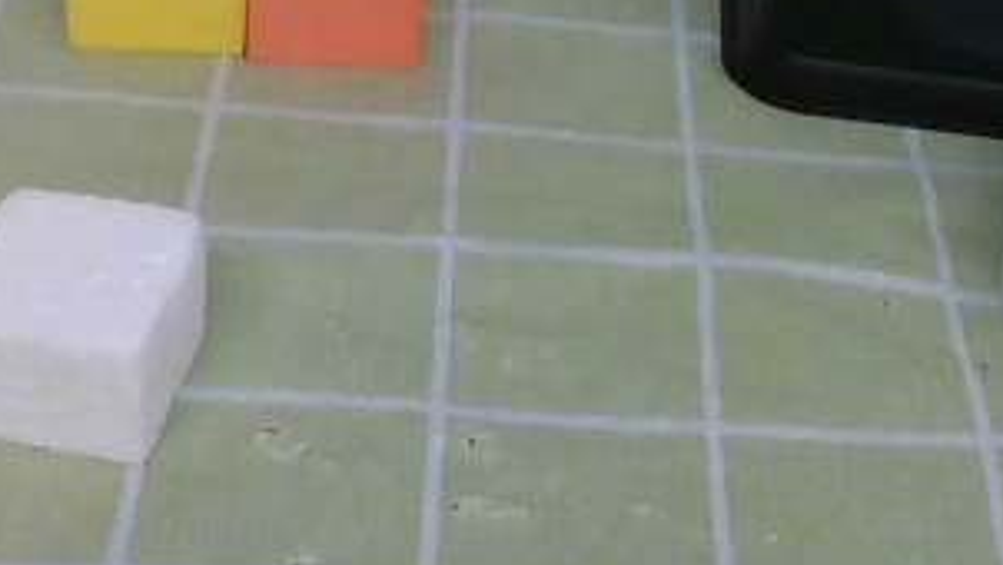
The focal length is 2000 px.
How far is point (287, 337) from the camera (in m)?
0.356
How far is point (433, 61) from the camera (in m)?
0.426
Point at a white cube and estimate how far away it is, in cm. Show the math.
Pixel: (74, 300)
Opposite edges: (47, 448), (94, 196)
Span in pixels = √((94 - 47)² + (448 - 196)²) = 256 px
True span ≈ 4.3 cm
Depth = focal length × true span / span in pixels = 2000 × 4.3 / 256 = 33.6 cm
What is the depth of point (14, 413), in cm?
32.4
